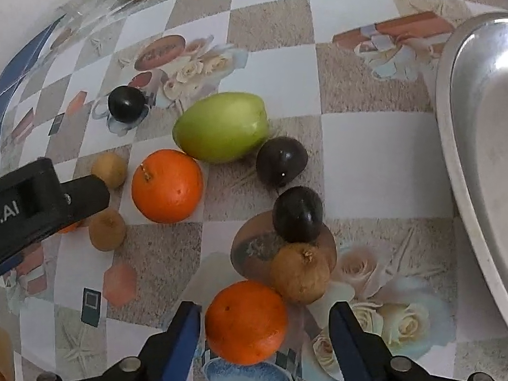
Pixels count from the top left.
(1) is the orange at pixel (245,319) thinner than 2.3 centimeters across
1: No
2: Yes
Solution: 1: No
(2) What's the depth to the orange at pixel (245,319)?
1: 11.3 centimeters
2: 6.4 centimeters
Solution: 1: 11.3 centimeters
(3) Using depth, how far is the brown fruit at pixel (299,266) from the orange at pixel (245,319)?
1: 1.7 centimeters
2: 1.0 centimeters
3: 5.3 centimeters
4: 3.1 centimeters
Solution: 4: 3.1 centimeters
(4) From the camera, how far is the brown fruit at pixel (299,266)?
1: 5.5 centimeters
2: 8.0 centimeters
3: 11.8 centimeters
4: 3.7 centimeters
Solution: 3: 11.8 centimeters
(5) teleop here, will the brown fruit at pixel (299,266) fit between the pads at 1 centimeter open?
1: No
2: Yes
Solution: 1: No
